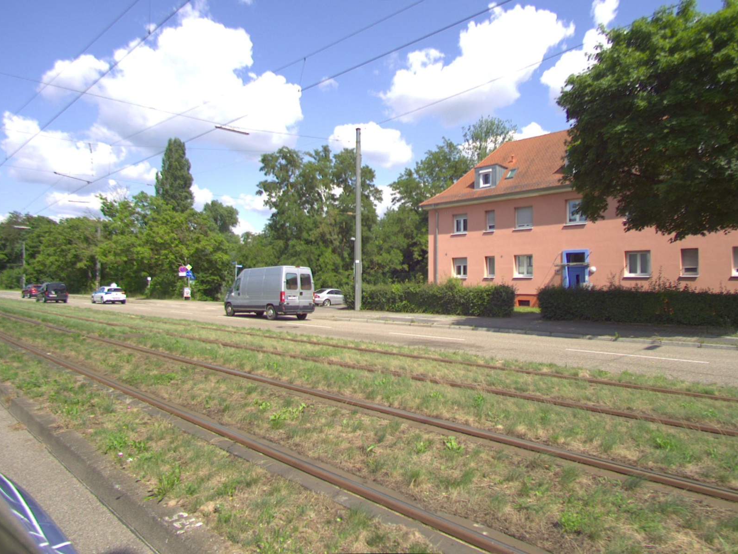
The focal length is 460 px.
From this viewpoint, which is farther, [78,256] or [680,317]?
[78,256]

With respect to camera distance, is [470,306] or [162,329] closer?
[162,329]

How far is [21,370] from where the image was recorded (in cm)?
708

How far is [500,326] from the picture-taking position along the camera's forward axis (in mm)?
17194

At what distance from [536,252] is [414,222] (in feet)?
94.2

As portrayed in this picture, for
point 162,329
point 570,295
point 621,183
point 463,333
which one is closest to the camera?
point 162,329

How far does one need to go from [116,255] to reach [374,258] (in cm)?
3572

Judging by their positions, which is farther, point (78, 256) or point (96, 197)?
point (78, 256)

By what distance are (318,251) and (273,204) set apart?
724 centimetres

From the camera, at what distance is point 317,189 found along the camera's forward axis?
4805 cm

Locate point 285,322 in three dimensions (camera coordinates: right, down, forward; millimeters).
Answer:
(-3573, 1915, 19997)

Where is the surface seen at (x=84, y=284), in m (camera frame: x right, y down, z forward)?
(-44.79, 1.06, 74.59)

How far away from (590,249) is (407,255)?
3873 cm

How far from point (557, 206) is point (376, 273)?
29.6 m

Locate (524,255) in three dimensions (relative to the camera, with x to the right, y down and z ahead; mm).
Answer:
(9429, -1249, 27391)

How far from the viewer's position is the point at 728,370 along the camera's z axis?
808 cm

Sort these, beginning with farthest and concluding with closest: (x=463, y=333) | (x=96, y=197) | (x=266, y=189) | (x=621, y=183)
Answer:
(x=96, y=197) → (x=266, y=189) → (x=621, y=183) → (x=463, y=333)

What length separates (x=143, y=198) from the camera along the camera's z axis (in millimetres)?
54973

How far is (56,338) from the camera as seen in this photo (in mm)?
11523

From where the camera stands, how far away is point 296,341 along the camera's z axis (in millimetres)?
10244

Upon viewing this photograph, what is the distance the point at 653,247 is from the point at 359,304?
52.0 feet

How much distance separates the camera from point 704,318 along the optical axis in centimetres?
1570

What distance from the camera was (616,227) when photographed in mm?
23539
